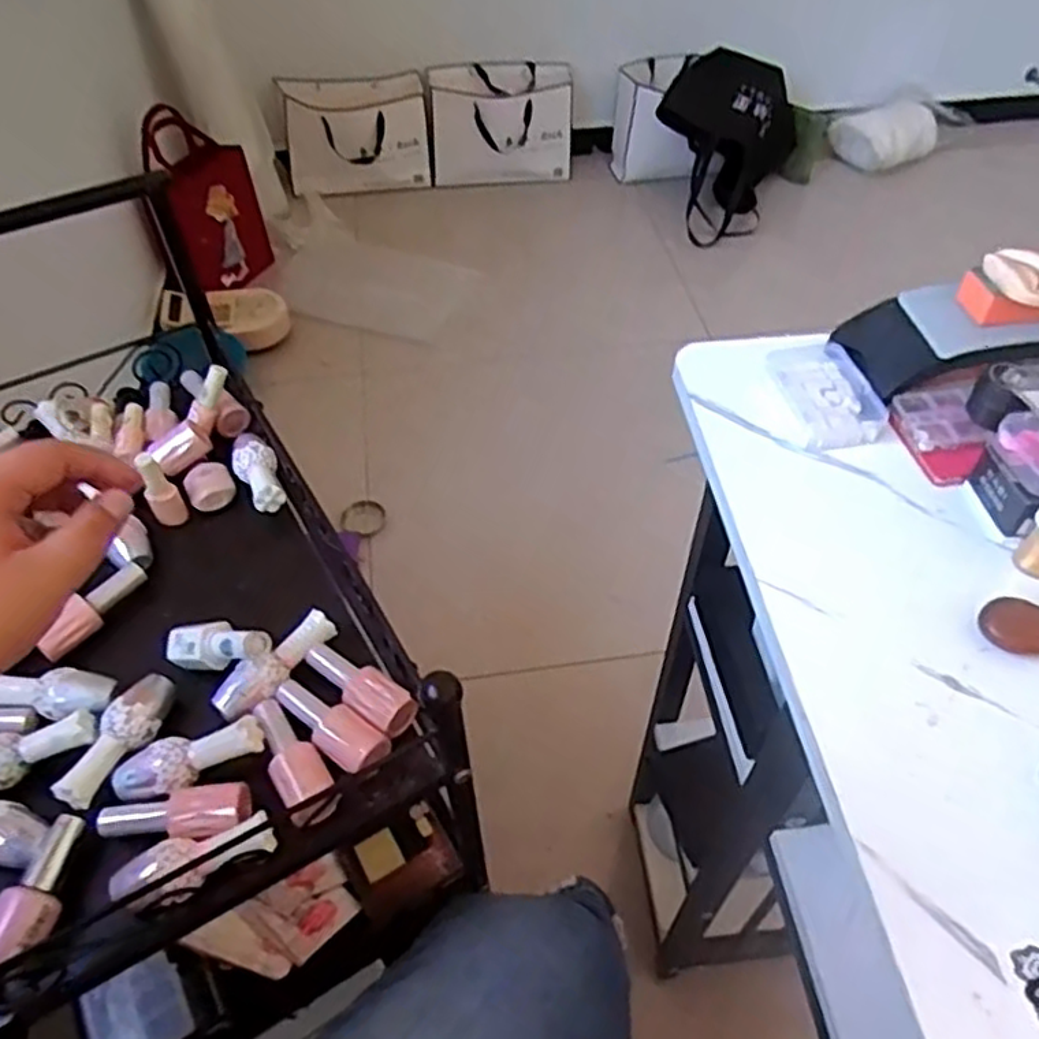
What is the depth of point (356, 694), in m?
0.543
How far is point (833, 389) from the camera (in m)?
0.585
